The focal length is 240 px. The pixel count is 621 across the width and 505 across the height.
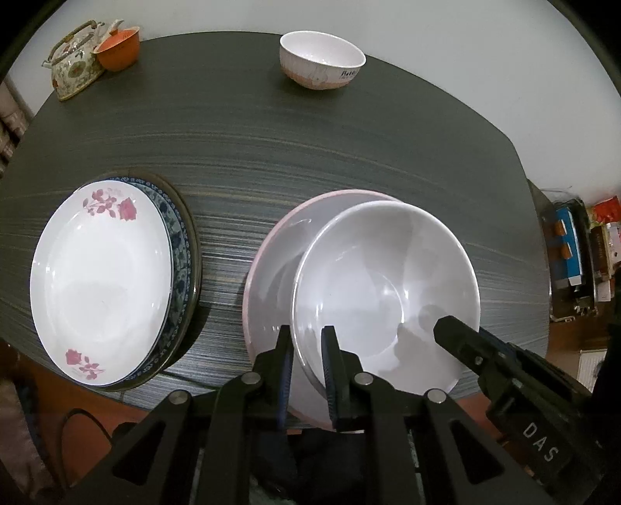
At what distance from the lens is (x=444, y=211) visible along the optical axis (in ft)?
0.81

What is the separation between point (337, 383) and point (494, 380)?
3.17 inches

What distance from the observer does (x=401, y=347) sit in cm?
15.2

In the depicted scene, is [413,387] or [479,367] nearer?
[479,367]

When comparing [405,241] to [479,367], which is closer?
[479,367]

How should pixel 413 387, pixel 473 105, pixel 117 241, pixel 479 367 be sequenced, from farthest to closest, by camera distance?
pixel 473 105
pixel 117 241
pixel 413 387
pixel 479 367

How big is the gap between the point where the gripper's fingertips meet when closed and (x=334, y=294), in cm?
3.1

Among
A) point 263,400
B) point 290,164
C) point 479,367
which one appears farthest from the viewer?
point 290,164

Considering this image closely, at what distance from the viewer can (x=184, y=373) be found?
0.510 ft

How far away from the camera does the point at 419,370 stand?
5.39 inches

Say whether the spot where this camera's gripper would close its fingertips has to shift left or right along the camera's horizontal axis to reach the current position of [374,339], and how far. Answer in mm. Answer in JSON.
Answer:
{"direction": "right", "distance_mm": 48}

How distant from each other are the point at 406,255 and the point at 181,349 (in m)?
0.18

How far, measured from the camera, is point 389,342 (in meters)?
0.16

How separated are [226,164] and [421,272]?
0.19 metres

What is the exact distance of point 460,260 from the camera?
125 millimetres

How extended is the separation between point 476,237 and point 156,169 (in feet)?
1.24

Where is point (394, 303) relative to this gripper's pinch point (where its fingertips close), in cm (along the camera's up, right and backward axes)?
(0.9, 6.1, -2.5)

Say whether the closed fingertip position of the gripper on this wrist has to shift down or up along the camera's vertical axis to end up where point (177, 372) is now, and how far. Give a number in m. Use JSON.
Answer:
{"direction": "down", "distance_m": 0.049}

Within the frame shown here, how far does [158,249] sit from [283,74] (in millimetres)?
272

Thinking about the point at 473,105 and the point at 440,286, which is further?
the point at 473,105

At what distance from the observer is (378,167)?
236mm

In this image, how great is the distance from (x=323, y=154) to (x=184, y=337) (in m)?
0.21

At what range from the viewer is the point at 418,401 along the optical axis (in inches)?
2.57

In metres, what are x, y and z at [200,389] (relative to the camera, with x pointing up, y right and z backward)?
(-0.097, -0.083, -0.155)

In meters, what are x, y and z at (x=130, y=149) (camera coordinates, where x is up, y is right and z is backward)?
(0.122, -0.186, -0.179)

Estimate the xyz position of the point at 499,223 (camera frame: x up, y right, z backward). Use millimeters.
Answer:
(65, 302, -278)

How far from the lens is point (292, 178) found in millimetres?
210
